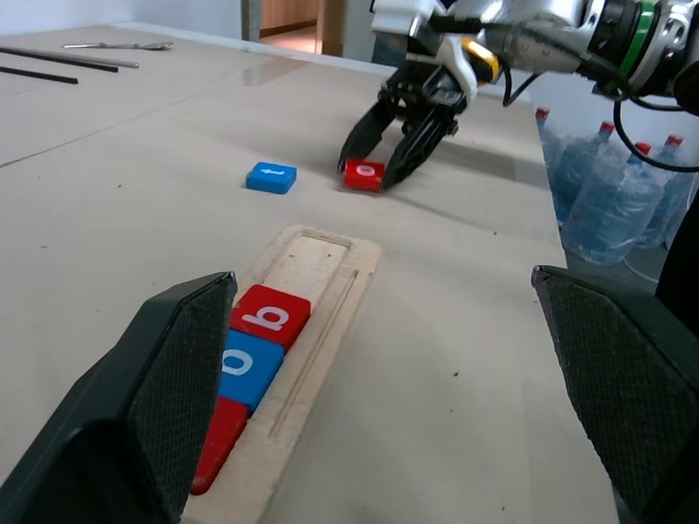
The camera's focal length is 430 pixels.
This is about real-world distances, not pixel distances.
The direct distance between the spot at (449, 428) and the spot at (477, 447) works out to 1.2 cm.
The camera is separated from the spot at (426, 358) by 19.6 cm.
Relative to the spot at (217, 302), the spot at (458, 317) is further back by 13.0 cm.
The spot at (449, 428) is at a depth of 16.7 cm.
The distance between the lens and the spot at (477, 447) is 16.1 cm.
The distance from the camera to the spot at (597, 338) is 7.8 cm.
